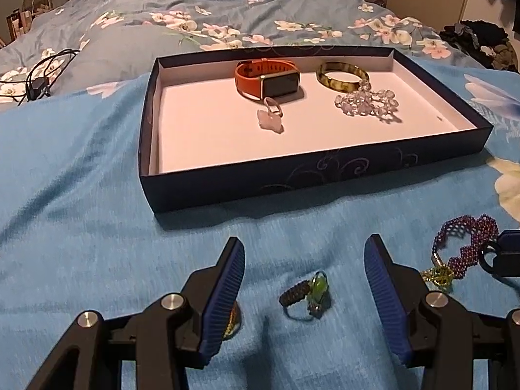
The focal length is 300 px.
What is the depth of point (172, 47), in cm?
48.8
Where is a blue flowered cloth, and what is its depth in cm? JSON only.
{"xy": [51, 223], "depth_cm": 14.7}
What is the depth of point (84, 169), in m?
0.185
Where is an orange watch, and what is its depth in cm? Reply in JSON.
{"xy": [261, 79], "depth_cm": 26.6}
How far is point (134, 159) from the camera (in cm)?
20.2
